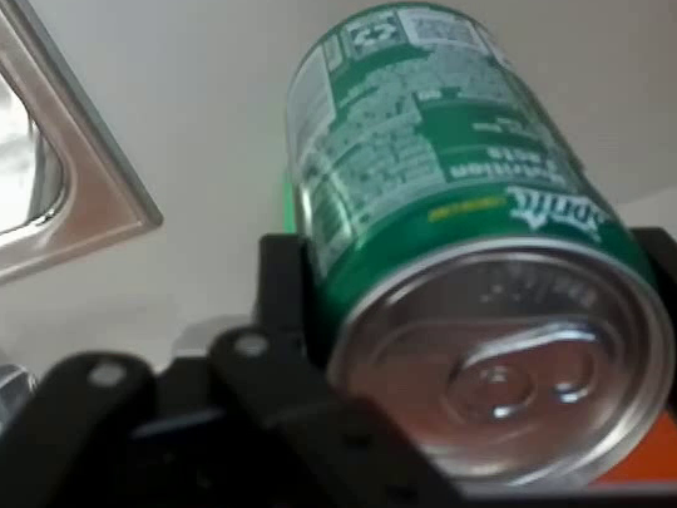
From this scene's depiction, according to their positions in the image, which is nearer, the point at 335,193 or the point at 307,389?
the point at 307,389

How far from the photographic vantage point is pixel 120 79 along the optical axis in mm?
510

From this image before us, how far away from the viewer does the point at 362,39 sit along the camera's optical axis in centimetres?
19.0

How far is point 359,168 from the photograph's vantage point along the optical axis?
0.512ft

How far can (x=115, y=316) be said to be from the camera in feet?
2.104

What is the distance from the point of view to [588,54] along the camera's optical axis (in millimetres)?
551

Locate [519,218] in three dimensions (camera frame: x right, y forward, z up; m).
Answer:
(0.027, 0.137, 0.005)

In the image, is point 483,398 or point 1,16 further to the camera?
point 1,16

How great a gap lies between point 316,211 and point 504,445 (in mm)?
51

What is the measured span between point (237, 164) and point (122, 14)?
0.407 feet

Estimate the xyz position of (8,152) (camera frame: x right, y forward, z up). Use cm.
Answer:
(-22.3, 60.3, 6.8)

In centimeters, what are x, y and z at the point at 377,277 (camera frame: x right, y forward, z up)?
(0.6, 13.8, -0.3)

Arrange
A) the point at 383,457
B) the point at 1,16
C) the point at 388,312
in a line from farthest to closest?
the point at 1,16
the point at 388,312
the point at 383,457

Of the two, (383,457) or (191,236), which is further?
(191,236)

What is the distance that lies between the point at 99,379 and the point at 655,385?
0.288 ft

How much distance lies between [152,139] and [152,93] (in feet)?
0.110

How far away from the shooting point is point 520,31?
53.1 centimetres

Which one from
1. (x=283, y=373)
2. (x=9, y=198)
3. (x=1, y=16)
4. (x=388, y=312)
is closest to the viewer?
(x=283, y=373)

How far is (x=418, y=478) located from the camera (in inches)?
3.56

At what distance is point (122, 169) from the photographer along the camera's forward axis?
54.9 cm

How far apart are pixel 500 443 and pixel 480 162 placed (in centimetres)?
4.7

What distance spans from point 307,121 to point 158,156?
38.2cm

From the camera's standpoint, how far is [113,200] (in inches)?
22.11
